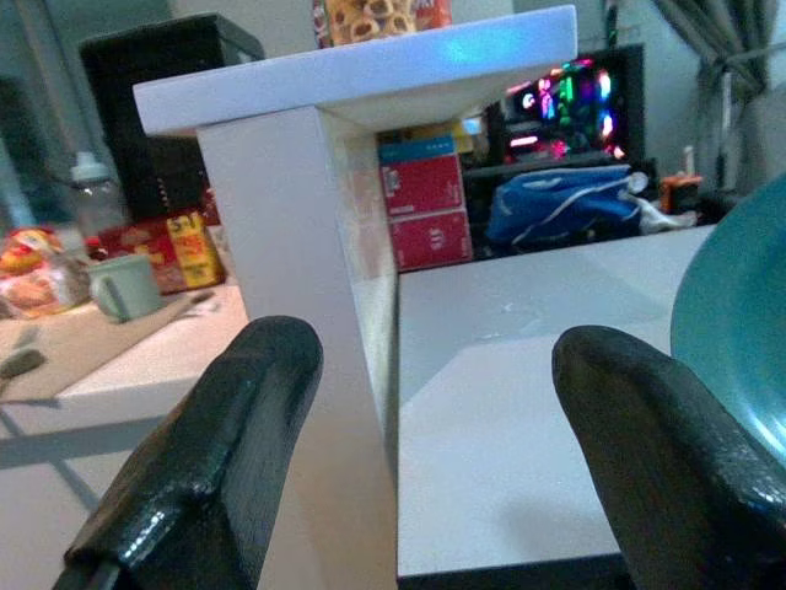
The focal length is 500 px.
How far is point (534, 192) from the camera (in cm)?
95.7
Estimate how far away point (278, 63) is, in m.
0.328
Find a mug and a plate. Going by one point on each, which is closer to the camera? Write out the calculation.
Mug: pixel (124, 288), depth ≈ 66.4 cm
Plate: pixel (730, 306), depth ≈ 25.6 cm
Comparison: 25.6 < 66.4
Answer: plate
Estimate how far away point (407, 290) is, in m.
0.805
